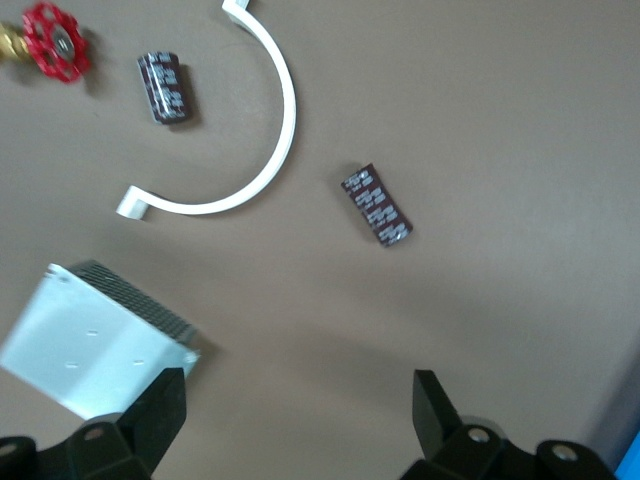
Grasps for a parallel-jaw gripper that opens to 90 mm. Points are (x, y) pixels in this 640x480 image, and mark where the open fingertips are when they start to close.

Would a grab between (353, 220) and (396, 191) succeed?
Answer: Yes

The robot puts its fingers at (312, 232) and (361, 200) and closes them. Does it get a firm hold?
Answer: No

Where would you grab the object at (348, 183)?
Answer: [[350, 222], [399, 189]]

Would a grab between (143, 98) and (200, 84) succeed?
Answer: Yes

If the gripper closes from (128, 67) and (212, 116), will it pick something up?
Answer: Yes

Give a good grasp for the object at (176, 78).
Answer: [[142, 99], [201, 86]]

